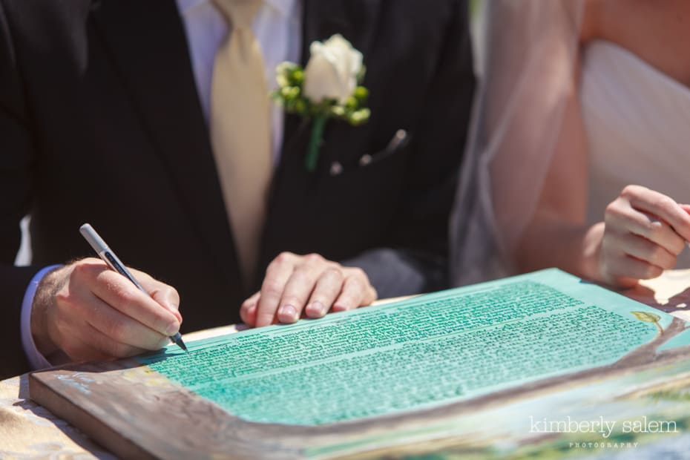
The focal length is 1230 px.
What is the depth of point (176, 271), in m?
1.21
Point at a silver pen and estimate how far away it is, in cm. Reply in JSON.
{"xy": [118, 266], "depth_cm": 83.5}
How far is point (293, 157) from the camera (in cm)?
121.5
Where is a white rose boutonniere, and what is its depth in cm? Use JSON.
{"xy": [323, 89], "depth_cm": 118.8}
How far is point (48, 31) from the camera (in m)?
1.11
